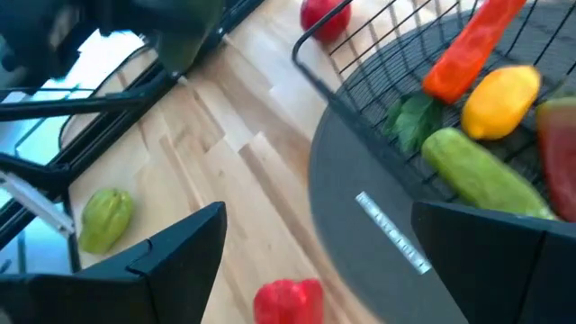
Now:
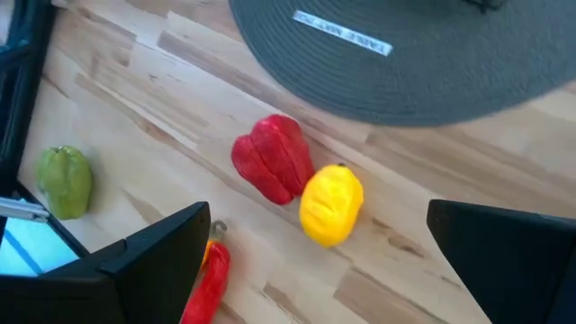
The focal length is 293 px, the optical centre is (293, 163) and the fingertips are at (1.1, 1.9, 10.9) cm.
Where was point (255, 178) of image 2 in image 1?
out of view
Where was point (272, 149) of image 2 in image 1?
[291, 316]
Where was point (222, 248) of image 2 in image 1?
out of view
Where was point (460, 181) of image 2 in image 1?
out of view
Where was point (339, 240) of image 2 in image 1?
out of view
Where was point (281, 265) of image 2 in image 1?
out of view
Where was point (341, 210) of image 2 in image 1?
out of view
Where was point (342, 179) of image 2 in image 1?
out of view
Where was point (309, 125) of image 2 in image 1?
[331, 293]
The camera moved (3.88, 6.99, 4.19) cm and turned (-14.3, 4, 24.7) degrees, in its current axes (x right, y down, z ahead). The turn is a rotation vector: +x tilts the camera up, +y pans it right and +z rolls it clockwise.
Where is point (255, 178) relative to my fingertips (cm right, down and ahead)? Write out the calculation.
Same point in image 1: out of view, so can't triangulate
Depth ≈ 24.5 cm
Right of the camera = (x - centre x) · depth / focal length = (255 - 293) · 24.5 / 293 = -3.2 cm
Down from the camera = (y - centre y) · depth / focal length = (178 - 163) · 24.5 / 293 = 1.3 cm
Offset = (right, down, depth) - fingertips = (-3.2, 1.3, 24.5) - (1.1, 1.9, 10.9) = (-4.3, -0.6, 13.6) cm
If I closed now, would that point be between the fingertips? no
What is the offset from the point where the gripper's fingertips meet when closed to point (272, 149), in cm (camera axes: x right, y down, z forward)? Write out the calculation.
Same point in image 1: (291, 316)
Lens distortion: small
With the camera's turn undone = (291, 316) rotated by (14.3, -4, -24.7) degrees = (316, 226)
Parallax in y = 226 - 149 = 77 px
Pixels from centre = 226 - 163 = 63 px
Depth = (focal length · move down - pixels from centre · move ahead) / parallax = (293 · 6.99 - 63 · 4.19) / 77 = (2048.07 - 263.97) / 77 = 1784.1 / 77 = 23.2 cm
Right of the camera = (x - centre x) · depth / focal length = (272 - 293) · 23.2 / 293 = -1.7 cm
Down from the camera = (y - centre y) · depth / focal length = (149 - 163) · 23.2 / 293 = -1.1 cm
Offset = (right, down, depth) - fingertips = (-1.7, -1.1, 23.2) - (1.1, 1.9, 10.9) = (-2.8, -3.0, 12.3) cm
If I closed now, would that point be between the fingertips? no
